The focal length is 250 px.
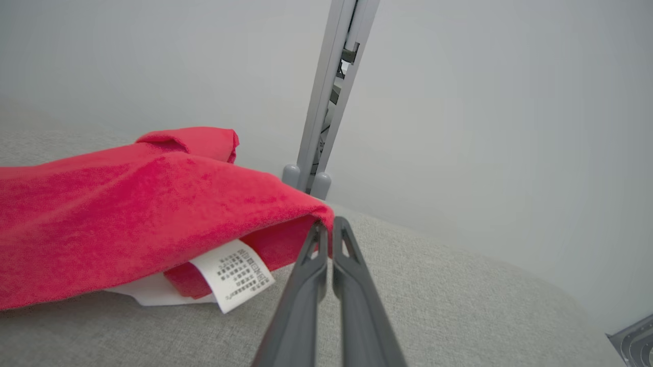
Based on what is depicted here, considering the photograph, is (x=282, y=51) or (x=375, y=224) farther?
(x=282, y=51)

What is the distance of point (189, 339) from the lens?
139mm

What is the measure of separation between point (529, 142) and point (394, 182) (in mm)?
256

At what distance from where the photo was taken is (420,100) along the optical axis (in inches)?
17.83

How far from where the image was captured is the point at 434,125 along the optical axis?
18.58 inches

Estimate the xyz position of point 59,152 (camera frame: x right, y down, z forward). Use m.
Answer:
(-0.252, -0.049, 0.228)

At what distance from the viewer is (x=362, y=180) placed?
0.573 meters

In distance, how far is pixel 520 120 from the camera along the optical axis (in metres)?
0.434

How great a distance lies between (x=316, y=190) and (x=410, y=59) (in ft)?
1.066

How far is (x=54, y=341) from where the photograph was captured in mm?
118

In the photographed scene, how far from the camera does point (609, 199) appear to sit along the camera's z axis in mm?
470

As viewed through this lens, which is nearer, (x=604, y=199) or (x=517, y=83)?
(x=517, y=83)

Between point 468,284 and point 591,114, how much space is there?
41.0 centimetres

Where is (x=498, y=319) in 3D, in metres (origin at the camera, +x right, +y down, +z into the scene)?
(0.157, 0.105, 0.225)

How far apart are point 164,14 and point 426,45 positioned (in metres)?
0.461

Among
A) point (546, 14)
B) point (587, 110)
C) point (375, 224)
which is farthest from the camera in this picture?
point (587, 110)

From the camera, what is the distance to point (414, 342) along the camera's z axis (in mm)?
179

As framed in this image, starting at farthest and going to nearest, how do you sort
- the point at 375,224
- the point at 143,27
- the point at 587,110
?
the point at 143,27 → the point at 587,110 → the point at 375,224

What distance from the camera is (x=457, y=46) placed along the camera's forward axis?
39.5 cm

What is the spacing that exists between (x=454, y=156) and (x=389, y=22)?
26.8cm

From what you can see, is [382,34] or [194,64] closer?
[382,34]

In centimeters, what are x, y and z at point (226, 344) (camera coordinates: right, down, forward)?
(-5.7, 8.1, 14.3)

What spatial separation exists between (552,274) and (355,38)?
70.7cm
